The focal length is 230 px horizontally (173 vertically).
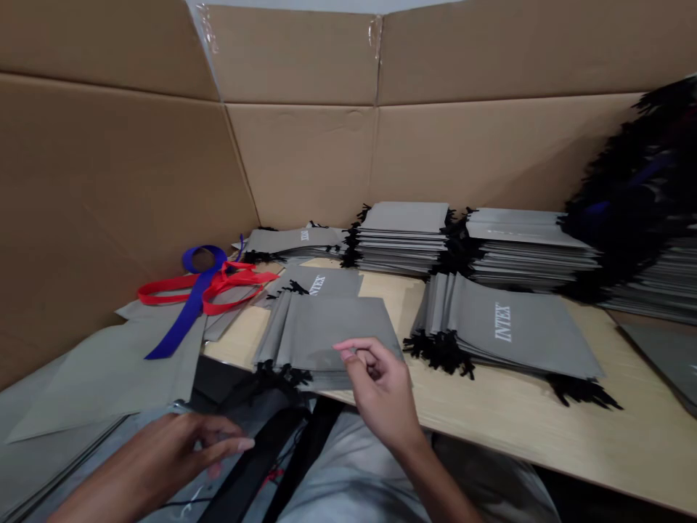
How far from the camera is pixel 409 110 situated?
0.546 meters

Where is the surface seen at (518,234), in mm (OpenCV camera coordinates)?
(337, -71, 466)

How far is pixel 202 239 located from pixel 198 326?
25.8 centimetres

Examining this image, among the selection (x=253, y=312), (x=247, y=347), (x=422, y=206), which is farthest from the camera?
(x=422, y=206)

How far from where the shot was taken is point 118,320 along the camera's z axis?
15.22 inches

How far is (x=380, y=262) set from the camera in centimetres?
53.2

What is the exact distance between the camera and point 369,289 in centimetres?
50.2

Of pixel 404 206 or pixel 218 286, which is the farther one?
pixel 404 206

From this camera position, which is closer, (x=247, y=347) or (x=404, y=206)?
(x=247, y=347)

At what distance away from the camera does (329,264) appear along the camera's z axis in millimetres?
589

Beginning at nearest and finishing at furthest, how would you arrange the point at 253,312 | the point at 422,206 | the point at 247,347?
the point at 247,347 < the point at 253,312 < the point at 422,206

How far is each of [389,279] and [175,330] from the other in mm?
427

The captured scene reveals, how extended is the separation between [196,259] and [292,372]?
39.5cm

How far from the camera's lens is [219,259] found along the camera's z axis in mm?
518

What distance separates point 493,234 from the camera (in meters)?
0.465

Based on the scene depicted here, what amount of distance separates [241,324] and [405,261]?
36.8 centimetres

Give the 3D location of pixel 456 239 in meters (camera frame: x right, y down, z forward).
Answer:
(0.208, -0.056, 0.447)

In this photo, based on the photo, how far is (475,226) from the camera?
50.8 centimetres

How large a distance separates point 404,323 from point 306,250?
0.332 meters

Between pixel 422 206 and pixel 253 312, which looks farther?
pixel 422 206

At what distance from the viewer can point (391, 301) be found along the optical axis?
0.469 meters

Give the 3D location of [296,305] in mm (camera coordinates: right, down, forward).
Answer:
(-92, 104, 401)

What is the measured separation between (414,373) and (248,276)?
408 mm
